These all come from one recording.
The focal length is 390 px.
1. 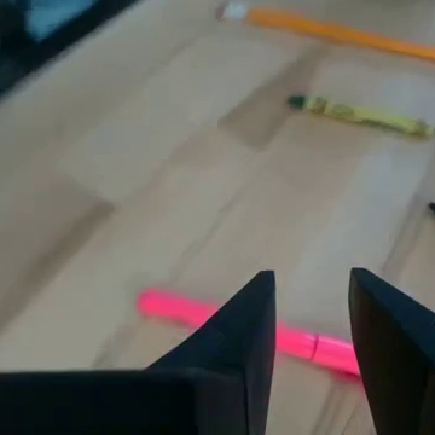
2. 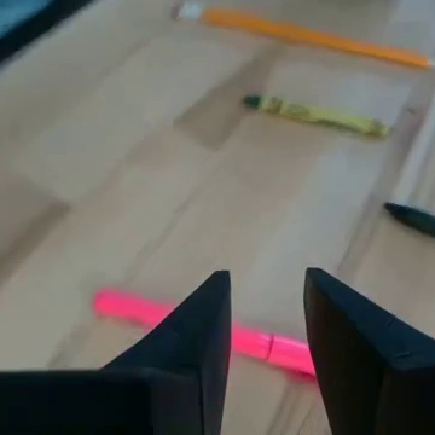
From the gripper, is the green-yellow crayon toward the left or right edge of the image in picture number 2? right
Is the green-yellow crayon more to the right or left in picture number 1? right
